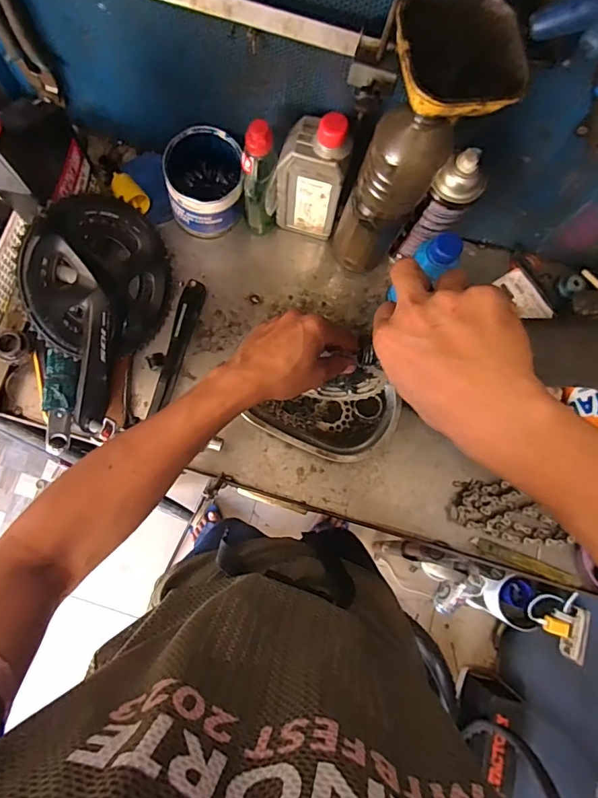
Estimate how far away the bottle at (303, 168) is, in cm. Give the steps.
Edge pixels: (329, 112), (298, 234)
Physical size ≈ 15.6 cm
Apparent size = √((329 - 298)² + (234 - 112)²) = 126 px
Focal length ≈ 450 px
Distance from the camera = focal length × physical size / apparent size = 450 × 15.6 / 126 = 55.7 cm
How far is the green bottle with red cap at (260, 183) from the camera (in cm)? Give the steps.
Edge pixels: (259, 118), (259, 234)
Physical size ≈ 14.8 cm
Apparent size = 234 - 118 = 116 px
Distance from the camera = focal length × physical size / apparent size = 450 × 14.8 / 116 = 57.4 cm
